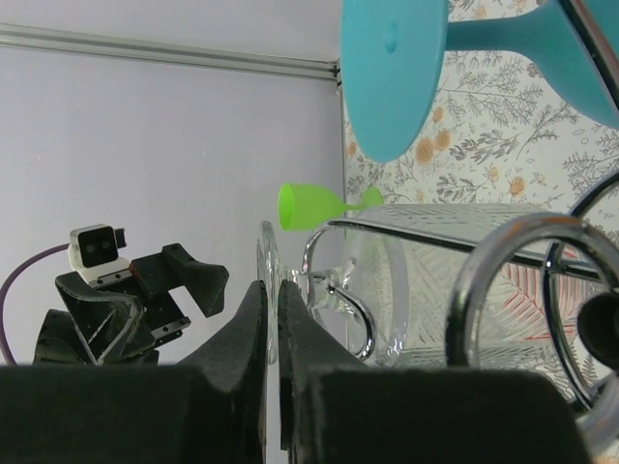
Please determine whether pixel (414, 79) is closer to the camera than pixel (98, 182). (yes/no)

Yes.

depth from camera for pixel (99, 240)

0.42 m or so.

Which one's further back, pixel (59, 188) or pixel (142, 337)?

Pixel (59, 188) is more distant.

Tell me the distance from the viewpoint to pixel (54, 360).

It's about 0.42 m away.

Is distance camera to pixel (51, 352) smaller than 0.2 m? (yes/no)

No.

